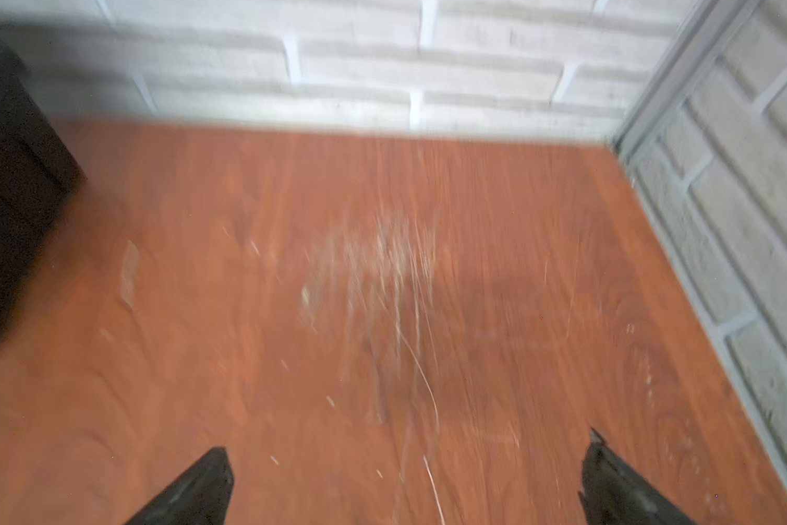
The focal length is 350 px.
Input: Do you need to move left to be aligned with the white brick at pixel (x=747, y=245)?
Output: nope
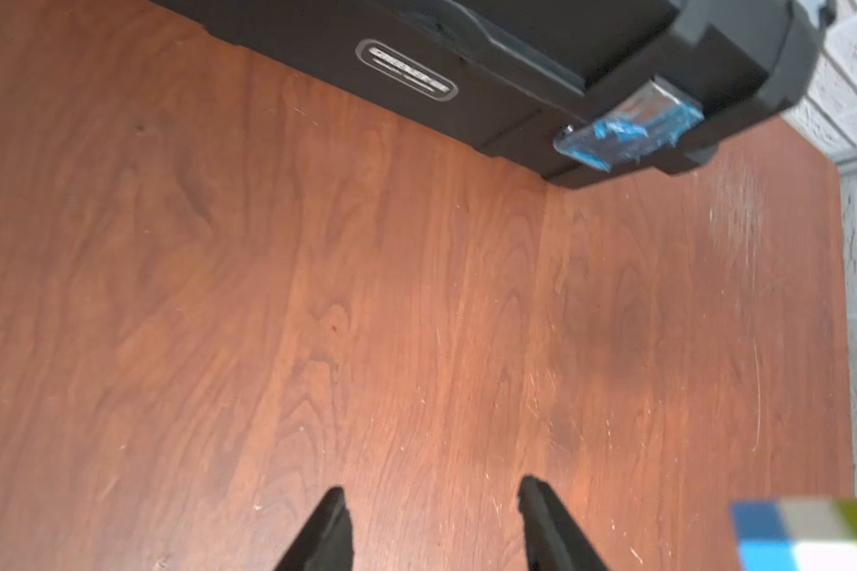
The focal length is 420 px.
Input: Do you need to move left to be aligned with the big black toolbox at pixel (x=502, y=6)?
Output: nope
